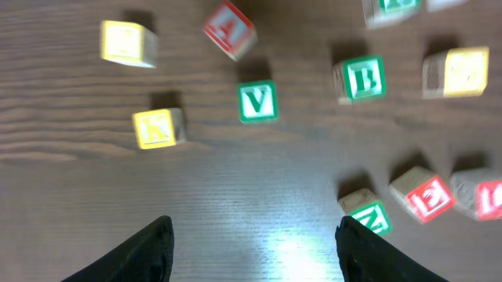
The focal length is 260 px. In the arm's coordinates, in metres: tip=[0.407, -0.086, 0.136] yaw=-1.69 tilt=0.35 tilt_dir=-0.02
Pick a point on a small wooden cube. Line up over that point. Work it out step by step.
Small wooden cube: pixel (159, 128)
Where the gripper would land: (257, 161)
Error right in the picture: about -0.078 m
Error up in the picture: about 0.032 m
Picture right, in the arm's axes = (cos(yaw), sin(yaw)) = (cos(-1.69), sin(-1.69)) = (-0.119, -0.993)
Picture up, in the arm's axes = (-sin(yaw), cos(yaw)) = (0.993, -0.119)
Move = error right * picture right + error up * picture up = -0.078 * (-0.119, -0.993) + 0.032 * (0.993, -0.119) = (0.041, 0.074) m
Goal = tip + move = (0.407, -0.086) + (0.041, 0.074) = (0.448, -0.012) m
Length of the move = sqrt(0.041^2 + 0.074^2) = 0.085 m
Lined up before moving (within 0.02 m)? 0.085 >= 0.02, so no
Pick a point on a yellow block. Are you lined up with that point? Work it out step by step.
Yellow block: pixel (466, 67)
Where the gripper would land: (257, 161)
Error right in the picture: about 0.157 m
Error up in the picture: about 0.079 m
Picture right, in the arm's axes = (cos(yaw), sin(yaw)) = (cos(-1.69), sin(-1.69)) = (-0.119, -0.993)
Picture up, in the arm's axes = (-sin(yaw), cos(yaw)) = (0.993, -0.119)
Move = error right * picture right + error up * picture up = 0.157 * (-0.119, -0.993) + 0.079 * (0.993, -0.119) = (0.060, -0.165) m
Goal = tip + move = (0.407, -0.086) + (0.060, -0.165) = (0.467, -0.251) m
Length of the move = sqrt(0.060^2 + (-0.165)^2) = 0.176 m
Lined up (within 0.02 m)? 0.176 >= 0.02, so no
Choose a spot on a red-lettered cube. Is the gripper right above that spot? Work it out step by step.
Red-lettered cube: pixel (229, 27)
Where the gripper would land: (257, 161)
Error right in the picture: about -0.021 m
Error up in the picture: about 0.108 m
Picture right, in the arm's axes = (cos(yaw), sin(yaw)) = (cos(-1.69), sin(-1.69)) = (-0.119, -0.993)
Picture up, in the arm's axes = (-sin(yaw), cos(yaw)) = (0.993, -0.119)
Move = error right * picture right + error up * picture up = -0.021 * (-0.119, -0.993) + 0.108 * (0.993, -0.119) = (0.110, 0.008) m
Goal = tip + move = (0.407, -0.086) + (0.110, 0.008) = (0.517, -0.078) m
Length of the move = sqrt(0.110^2 + 0.008^2) = 0.110 m
Lined up (within 0.02 m)? 0.110 >= 0.02, so no
